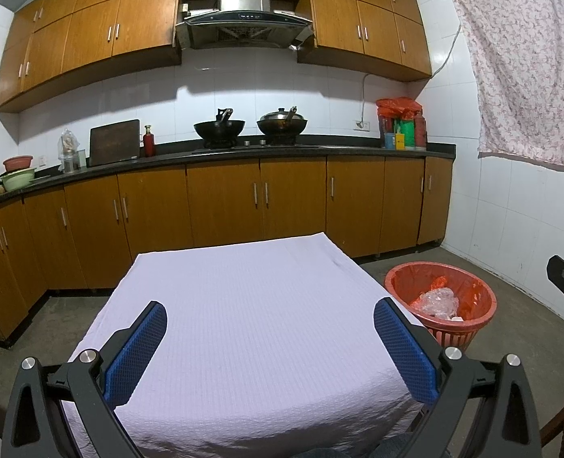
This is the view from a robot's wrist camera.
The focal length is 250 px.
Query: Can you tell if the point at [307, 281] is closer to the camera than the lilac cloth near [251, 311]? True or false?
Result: False
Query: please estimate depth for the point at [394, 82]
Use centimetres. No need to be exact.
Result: 188 cm
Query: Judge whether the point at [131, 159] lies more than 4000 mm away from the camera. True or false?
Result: False
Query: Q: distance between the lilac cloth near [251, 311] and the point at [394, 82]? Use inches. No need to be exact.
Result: 94 in
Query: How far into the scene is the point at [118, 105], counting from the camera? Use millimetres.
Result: 1386 mm
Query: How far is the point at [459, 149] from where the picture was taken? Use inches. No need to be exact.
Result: 60 in
